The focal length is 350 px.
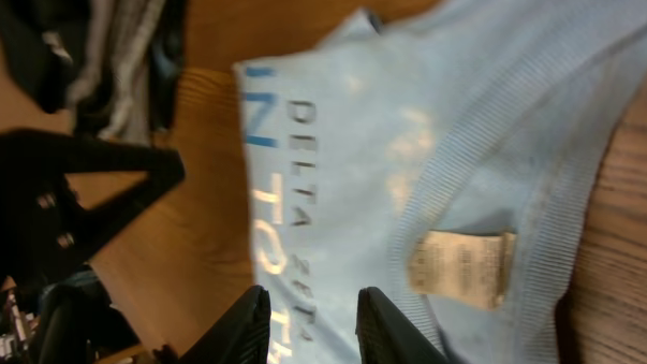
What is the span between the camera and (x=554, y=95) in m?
0.14

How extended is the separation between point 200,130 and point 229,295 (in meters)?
0.17

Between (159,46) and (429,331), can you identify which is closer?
(429,331)

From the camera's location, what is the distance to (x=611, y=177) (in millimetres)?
135

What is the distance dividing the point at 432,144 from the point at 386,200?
0.04 metres

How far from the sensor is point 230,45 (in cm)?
29.3

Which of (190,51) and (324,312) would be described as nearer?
(324,312)

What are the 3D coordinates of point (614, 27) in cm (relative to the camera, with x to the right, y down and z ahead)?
(10.5, -5.6, 12.8)

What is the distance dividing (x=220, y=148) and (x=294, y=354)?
18.7 centimetres

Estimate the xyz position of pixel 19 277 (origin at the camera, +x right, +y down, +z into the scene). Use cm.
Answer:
(-13.1, 4.1, 14.5)

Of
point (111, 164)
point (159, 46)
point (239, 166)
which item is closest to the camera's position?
point (111, 164)

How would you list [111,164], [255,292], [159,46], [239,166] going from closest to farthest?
[255,292]
[111,164]
[239,166]
[159,46]

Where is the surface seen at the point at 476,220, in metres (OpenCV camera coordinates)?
(0.064, 0.016, 0.147)

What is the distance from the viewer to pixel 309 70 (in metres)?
0.19

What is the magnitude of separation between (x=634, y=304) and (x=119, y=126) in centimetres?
40.3

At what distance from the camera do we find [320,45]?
0.736 feet

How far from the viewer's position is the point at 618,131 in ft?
0.43

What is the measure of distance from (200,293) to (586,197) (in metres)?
0.36

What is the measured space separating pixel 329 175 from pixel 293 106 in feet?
0.15

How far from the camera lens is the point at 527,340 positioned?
145 mm

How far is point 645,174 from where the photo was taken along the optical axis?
12.9cm

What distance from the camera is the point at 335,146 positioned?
188 millimetres

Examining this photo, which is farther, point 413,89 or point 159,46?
point 159,46
